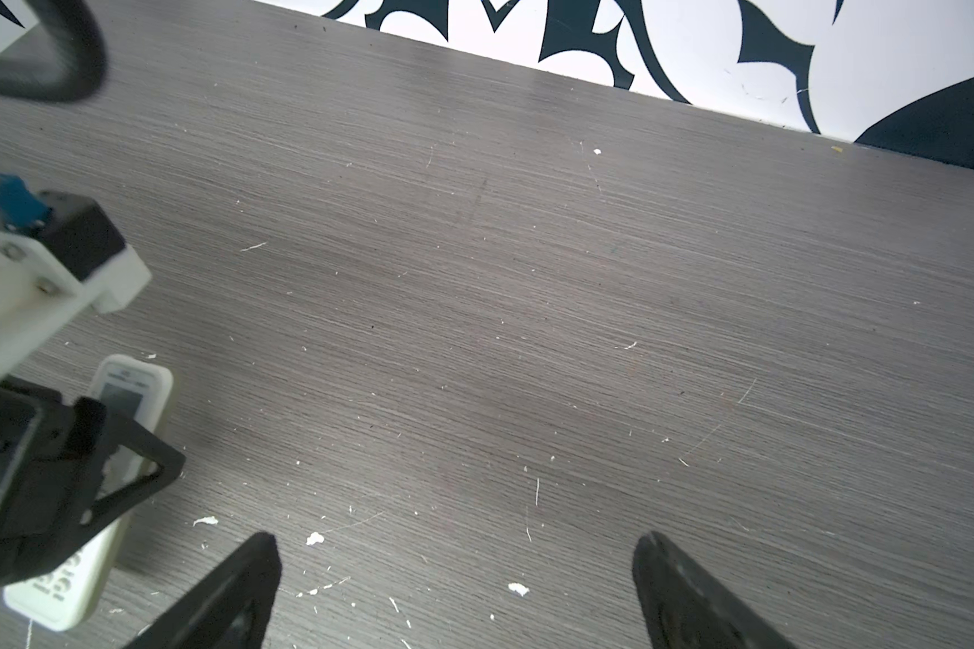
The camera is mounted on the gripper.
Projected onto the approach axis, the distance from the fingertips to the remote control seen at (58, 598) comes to 54 mm.
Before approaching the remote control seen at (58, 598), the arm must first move 204 mm left and 111 mm down.
